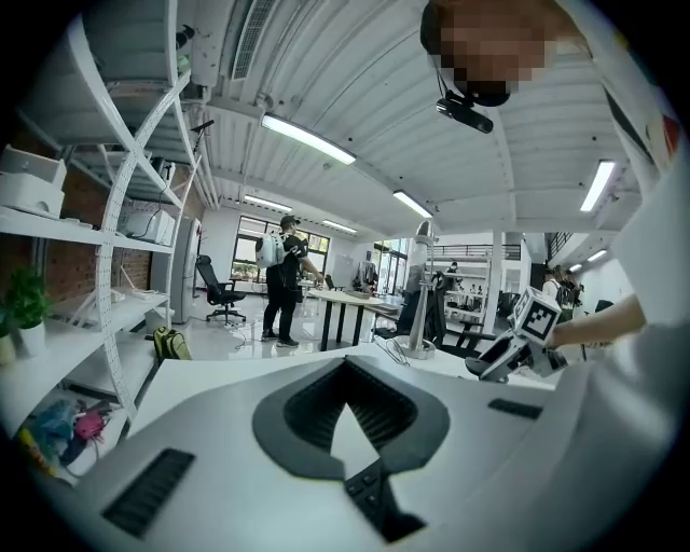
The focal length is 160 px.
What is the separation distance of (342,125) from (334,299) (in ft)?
7.08

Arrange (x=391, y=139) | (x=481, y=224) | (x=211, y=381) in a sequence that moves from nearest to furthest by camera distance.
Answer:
1. (x=211, y=381)
2. (x=391, y=139)
3. (x=481, y=224)

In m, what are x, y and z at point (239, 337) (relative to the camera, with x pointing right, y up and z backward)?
(-1.393, -0.814, -1.872)

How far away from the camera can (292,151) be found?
2152 mm

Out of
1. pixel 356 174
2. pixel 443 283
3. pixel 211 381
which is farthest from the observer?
pixel 356 174

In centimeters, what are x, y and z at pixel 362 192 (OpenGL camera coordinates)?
(37.6, 180.1, -325.0)

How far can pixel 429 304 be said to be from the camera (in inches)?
45.71

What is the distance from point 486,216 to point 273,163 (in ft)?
15.48

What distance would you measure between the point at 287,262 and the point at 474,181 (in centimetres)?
321.3

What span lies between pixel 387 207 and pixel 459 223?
197.6 cm

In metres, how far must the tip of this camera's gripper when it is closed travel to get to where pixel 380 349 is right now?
0.45

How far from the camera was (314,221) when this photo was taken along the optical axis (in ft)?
14.76

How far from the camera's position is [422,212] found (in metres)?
2.99

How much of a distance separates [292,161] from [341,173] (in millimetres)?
880

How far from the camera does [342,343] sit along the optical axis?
2251 mm

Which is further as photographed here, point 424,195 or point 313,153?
point 424,195

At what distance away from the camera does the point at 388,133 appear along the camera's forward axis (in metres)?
1.63

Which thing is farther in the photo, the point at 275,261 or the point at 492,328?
the point at 492,328

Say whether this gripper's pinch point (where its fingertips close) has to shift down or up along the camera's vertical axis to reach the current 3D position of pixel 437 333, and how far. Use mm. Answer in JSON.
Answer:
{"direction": "down", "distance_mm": 385}

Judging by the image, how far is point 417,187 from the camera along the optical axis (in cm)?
271.5

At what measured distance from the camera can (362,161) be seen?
2256 mm

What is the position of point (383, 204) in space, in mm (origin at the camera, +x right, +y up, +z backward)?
(903, 1719, -3636)

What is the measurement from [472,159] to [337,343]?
3281 millimetres

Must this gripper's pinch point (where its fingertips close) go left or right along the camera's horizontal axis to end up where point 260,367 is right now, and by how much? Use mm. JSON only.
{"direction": "left", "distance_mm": 190}

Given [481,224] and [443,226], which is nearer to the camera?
[481,224]

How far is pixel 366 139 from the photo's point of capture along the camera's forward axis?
181.2cm

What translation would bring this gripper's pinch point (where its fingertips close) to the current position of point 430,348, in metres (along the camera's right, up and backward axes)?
(0.282, -0.192, -0.382)
